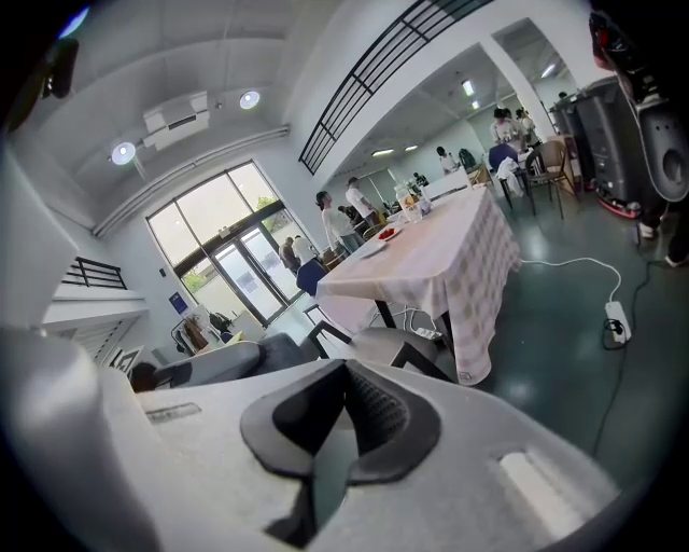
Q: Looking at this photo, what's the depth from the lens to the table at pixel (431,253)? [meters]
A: It's 0.367 meters away.
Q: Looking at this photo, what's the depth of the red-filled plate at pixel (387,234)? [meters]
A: It's 0.780 meters away.
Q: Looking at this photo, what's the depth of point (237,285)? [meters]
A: It's 3.696 meters away.
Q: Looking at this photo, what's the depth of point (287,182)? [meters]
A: It's 4.333 meters away.
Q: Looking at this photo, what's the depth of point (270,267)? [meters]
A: It's 4.175 meters away.
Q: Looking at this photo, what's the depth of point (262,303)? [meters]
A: It's 3.976 meters away.
